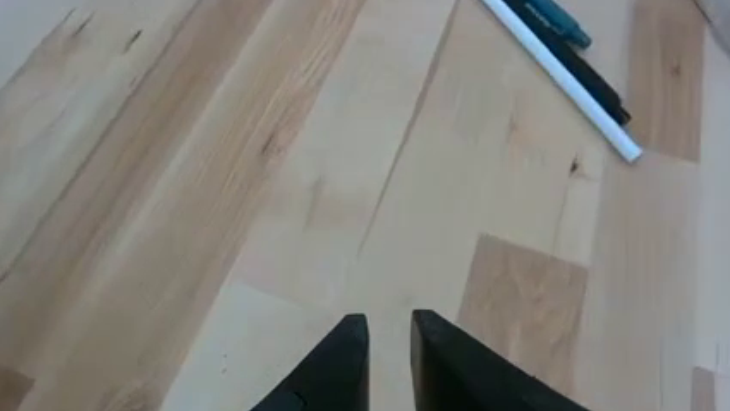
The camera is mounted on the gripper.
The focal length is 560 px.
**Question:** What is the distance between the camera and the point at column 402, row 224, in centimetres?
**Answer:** It's about 23.0 centimetres away.

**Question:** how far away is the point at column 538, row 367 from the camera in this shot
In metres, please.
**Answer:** The point at column 538, row 367 sits about 0.206 metres away.

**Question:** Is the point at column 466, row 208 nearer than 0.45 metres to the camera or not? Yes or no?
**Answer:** Yes.

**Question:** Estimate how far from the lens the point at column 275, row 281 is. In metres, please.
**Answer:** The camera is 0.210 metres from the point at column 275, row 281.

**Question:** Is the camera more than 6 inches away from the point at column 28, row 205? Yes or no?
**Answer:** Yes.

